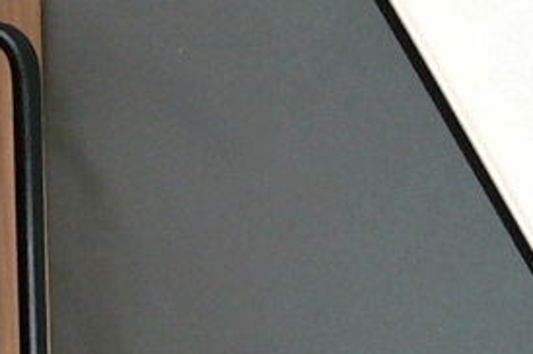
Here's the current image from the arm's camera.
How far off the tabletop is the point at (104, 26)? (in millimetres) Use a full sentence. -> Measured up from the tabletop, the point at (104, 26) is at 0 mm.
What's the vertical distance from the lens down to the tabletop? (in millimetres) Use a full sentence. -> The camera is 372 mm above the tabletop.
